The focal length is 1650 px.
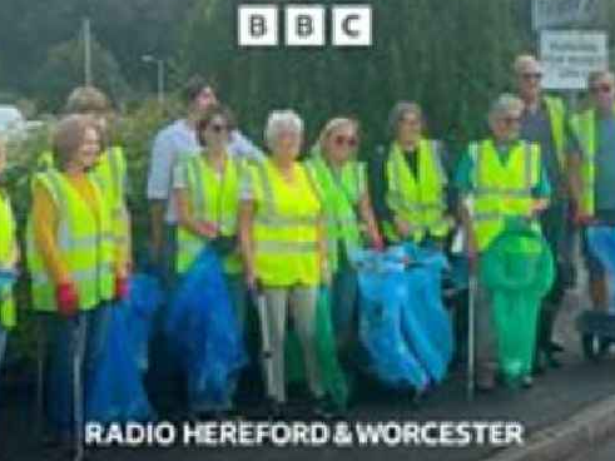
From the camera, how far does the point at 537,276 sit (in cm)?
1003

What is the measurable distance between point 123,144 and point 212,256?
1.92 meters

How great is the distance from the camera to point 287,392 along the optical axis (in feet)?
30.6

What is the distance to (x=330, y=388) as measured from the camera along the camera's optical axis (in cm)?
914

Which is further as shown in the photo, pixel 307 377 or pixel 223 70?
pixel 223 70

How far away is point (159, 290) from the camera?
352 inches

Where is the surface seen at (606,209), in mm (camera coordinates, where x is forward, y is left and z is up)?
(11150, -2028, 140)

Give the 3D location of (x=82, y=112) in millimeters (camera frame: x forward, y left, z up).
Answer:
(8489, 1163, 611)

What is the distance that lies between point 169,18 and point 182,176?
212ft

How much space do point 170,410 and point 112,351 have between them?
0.78 meters

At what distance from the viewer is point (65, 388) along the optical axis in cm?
818

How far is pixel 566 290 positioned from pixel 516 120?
252 centimetres

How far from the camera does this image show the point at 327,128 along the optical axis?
9.40 m

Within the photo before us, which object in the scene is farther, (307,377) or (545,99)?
(545,99)

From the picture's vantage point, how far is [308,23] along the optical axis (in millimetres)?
11910

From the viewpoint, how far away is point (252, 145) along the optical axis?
9.71m

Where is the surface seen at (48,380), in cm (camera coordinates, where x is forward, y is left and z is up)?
(849, 134, -77)

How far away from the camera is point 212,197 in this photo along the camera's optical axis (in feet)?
28.8

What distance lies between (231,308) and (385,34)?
3.60 m

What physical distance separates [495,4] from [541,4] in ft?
5.79

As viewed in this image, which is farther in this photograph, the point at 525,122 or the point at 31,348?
the point at 525,122
